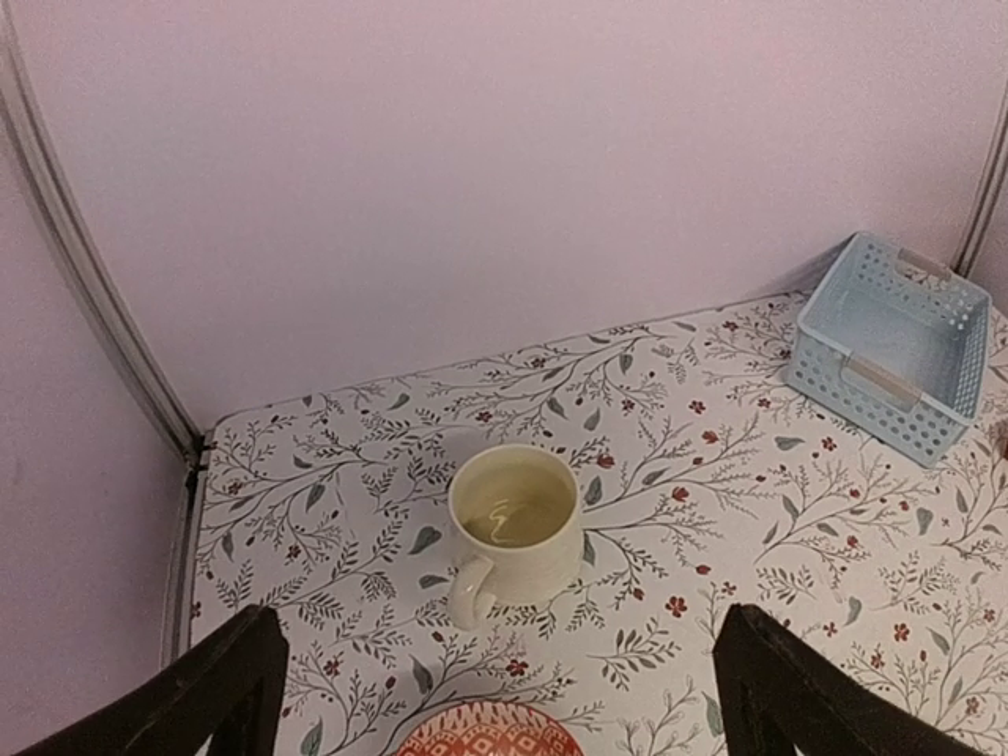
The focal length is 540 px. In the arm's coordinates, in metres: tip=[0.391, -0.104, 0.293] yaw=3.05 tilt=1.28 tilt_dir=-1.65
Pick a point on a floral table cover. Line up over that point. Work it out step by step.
Floral table cover: at (730, 492)
Where the gripper would land: below the picture
Error right in the picture ≈ 0.186 m
Error up in the picture ≈ 0.215 m
Picture right, in the arm's axes = (cos(yaw), sin(yaw)) = (cos(3.05), sin(3.05)) = (-0.996, 0.091)
Picture up, in the arm's axes = (-sin(yaw), cos(yaw)) = (-0.091, -0.996)
Move = error right · picture right + error up · picture up = 0.186 · (-0.996, 0.091) + 0.215 · (-0.091, -0.996) = (-0.205, -0.197) m
Goal = tip + move = (0.391, -0.104) + (-0.205, -0.197) = (0.186, -0.301) m
Length of the move = √((-0.205)² + (-0.197)²) = 0.284 m
Lined up before moving (within 0.02 m)? 0.284 ≥ 0.02, so no
